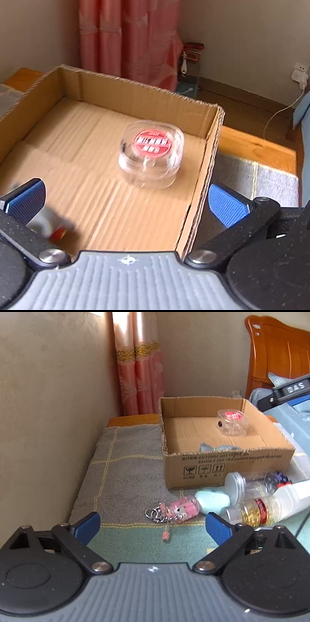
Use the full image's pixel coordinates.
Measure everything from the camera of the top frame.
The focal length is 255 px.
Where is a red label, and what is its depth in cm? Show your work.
Position in the image: (151, 154)
Edge pixels: (134, 139), (170, 147)
Span in the image = sqrt((170 - 134)^2 + (147 - 139)^2) = 37 px
Physical span ≈ 4.3 cm
Depth = focal length * physical span / span in the image = 255 * 4.3 / 37 = 29.6 cm
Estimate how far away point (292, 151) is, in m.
0.359
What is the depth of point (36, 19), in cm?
49.8
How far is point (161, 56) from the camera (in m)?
0.963
